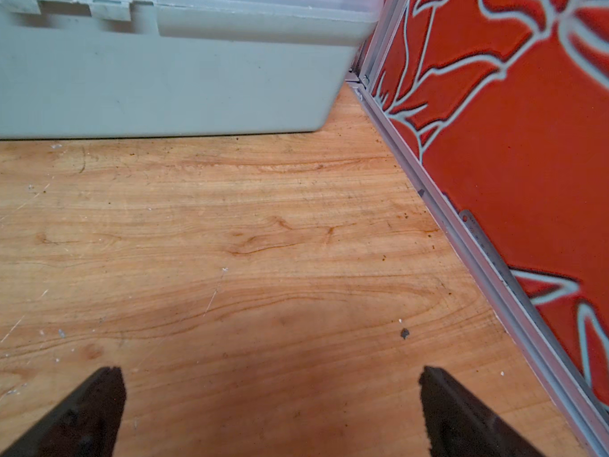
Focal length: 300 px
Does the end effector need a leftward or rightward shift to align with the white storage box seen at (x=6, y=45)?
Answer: Aligning the TCP with the white storage box requires a shift to the left.
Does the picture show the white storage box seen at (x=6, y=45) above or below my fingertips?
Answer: In the picture, the white storage box seen at (x=6, y=45) is above the fingertips.
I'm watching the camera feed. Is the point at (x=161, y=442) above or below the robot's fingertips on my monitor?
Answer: In the camera image, the point at (x=161, y=442) is below the robot's fingertips.
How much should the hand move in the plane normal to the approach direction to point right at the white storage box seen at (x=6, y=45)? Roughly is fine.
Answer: Aligning the claw with the white storage box seen at (x=6, y=45) in the tool frame takes 17 centimetres left and 9 centimetres up.
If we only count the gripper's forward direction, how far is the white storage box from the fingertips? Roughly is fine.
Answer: The forward distance from the fingertips along the approach axis to the white storage box is 15 centimetres.
